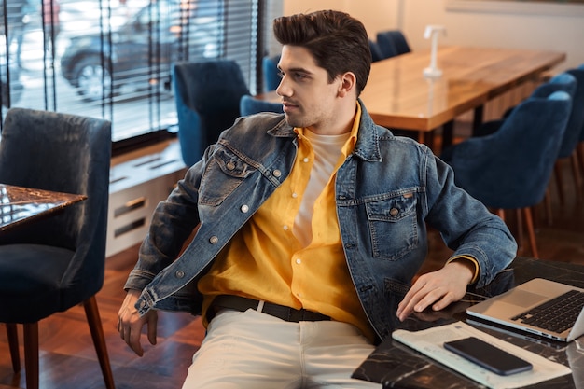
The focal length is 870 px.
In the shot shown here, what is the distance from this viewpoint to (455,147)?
402 centimetres

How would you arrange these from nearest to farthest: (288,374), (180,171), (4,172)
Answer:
(288,374) < (4,172) < (180,171)

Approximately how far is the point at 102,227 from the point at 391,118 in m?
1.50

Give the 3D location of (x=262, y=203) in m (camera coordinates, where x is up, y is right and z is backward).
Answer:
(-0.02, -0.06, -1.87)

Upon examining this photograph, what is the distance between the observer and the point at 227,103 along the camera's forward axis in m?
4.28

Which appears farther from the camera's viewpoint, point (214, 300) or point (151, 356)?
point (151, 356)

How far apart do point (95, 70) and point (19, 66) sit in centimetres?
59

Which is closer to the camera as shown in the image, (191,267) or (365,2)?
(191,267)

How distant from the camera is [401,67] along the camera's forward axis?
549 cm

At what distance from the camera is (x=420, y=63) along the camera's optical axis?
224 inches

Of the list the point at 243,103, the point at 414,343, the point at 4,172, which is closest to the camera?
the point at 414,343

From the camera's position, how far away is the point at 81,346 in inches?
123

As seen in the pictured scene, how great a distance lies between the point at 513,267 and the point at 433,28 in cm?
361

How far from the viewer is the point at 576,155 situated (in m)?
6.75

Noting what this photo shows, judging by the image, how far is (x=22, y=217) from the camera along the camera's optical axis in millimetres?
2139

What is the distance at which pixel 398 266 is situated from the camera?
5.95 ft

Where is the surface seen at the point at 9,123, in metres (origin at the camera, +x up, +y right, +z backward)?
(0.23, -0.93, -2.87)

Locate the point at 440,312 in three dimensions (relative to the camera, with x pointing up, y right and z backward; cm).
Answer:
(-21, 27, -158)

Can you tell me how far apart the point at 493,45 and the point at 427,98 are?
3371 mm

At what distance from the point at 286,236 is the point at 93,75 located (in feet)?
9.59

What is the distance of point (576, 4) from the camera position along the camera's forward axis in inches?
275

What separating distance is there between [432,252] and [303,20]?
273 cm

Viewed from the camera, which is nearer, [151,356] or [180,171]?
[151,356]
